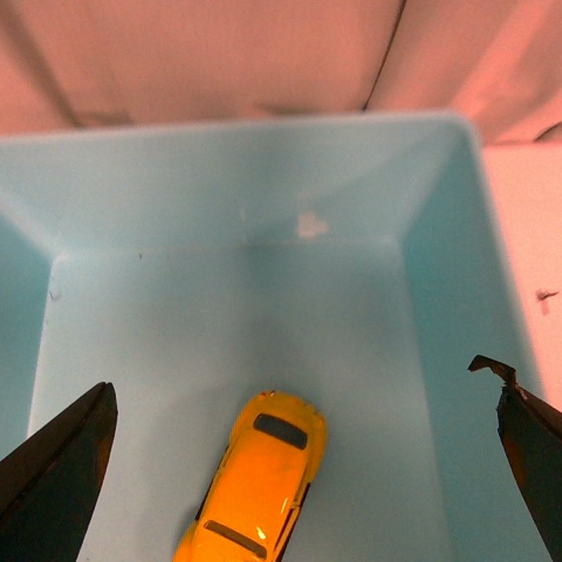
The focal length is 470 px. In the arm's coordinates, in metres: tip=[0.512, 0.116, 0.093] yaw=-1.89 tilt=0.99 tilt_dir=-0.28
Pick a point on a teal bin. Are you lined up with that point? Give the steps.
Teal bin: at (198, 266)
Going straight down, the gripper lands at: (286, 454)
Offset right in the image ≈ -0.051 m
Offset up in the image ≈ 0.113 m
Image right, in the arm's axes = (cos(yaw), sin(yaw)) = (cos(-1.89), sin(-1.89)) = (-0.314, -0.949)
Image up, in the arm's axes = (-sin(yaw), cos(yaw)) = (0.949, -0.314)
Move = offset right * image right + offset up * image up = -0.051 * (-0.314, -0.949) + 0.113 * (0.949, -0.314) = (0.123, 0.013) m
New position = tip + move = (0.512, 0.116) + (0.123, 0.013) = (0.635, 0.129) m
Distance to move = sqrt(0.123^2 + 0.013^2) = 0.124 m
Lined up (within 0.02 m)? 0.124 >= 0.02, so no
